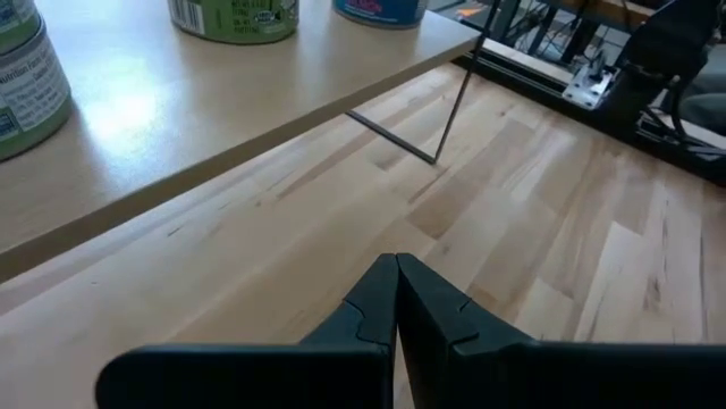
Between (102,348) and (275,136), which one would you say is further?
(102,348)

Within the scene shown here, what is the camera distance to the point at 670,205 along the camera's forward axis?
17.44 inches

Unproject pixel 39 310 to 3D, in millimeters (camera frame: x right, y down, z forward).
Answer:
(-212, 67, 236)

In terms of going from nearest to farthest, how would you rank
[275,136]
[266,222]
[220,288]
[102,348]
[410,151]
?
1. [275,136]
2. [102,348]
3. [220,288]
4. [266,222]
5. [410,151]

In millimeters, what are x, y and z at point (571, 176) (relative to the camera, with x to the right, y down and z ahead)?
(254, -38, 450)

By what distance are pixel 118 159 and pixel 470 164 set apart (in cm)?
36.7

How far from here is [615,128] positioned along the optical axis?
53.7 centimetres

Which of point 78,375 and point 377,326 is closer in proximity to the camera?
point 377,326

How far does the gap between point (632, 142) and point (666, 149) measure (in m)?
0.04

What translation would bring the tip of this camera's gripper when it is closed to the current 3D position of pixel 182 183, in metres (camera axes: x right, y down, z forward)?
(-0.083, -0.029, 0.037)

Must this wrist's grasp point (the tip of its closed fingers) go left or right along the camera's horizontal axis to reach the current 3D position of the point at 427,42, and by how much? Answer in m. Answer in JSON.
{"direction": "right", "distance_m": 0.038}

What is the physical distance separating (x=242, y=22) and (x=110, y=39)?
7.3 cm

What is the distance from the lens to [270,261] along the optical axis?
29.3 centimetres

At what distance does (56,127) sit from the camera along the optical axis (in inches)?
5.75

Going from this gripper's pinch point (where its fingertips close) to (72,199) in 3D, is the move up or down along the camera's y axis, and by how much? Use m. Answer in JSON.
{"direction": "up", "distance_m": 0.022}

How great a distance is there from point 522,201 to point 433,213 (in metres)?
0.11

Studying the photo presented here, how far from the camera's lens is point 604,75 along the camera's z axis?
0.63 meters

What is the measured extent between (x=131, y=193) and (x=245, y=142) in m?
0.05

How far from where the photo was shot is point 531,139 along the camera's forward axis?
499 mm

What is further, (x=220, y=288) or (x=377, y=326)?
(x=220, y=288)

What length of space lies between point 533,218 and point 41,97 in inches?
15.35

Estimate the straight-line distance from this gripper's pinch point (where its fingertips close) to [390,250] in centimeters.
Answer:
21.2

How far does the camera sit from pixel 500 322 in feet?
0.22

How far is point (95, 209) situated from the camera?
125 mm

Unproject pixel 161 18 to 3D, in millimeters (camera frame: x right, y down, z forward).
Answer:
(-130, -121, 233)

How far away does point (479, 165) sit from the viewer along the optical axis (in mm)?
435

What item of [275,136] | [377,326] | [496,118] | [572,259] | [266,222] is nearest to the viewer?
[377,326]
